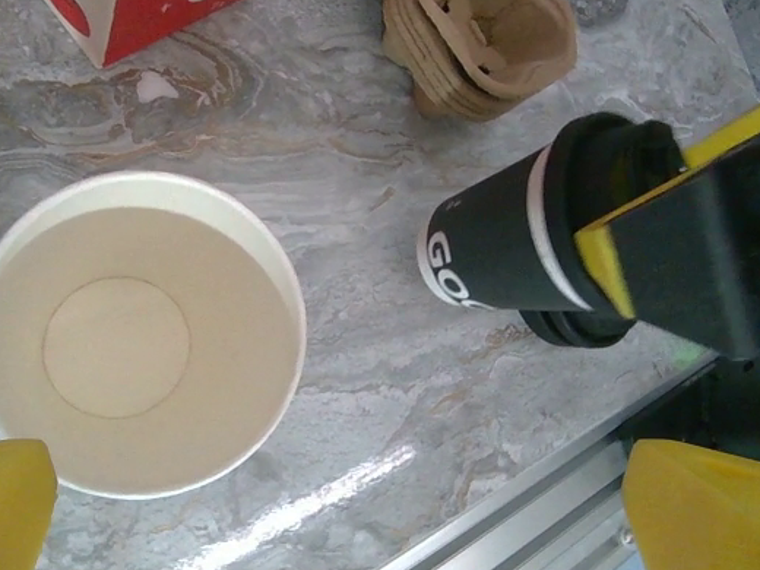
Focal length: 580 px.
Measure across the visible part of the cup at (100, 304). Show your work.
Actual size ≈ 8.8 cm
Opposite edges: (5, 233), (270, 432)
Apparent size = √((270 − 5)² + (432 − 233)²) = 331 px
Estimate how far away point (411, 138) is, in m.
0.380
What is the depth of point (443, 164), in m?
0.387
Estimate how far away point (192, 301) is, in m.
0.249
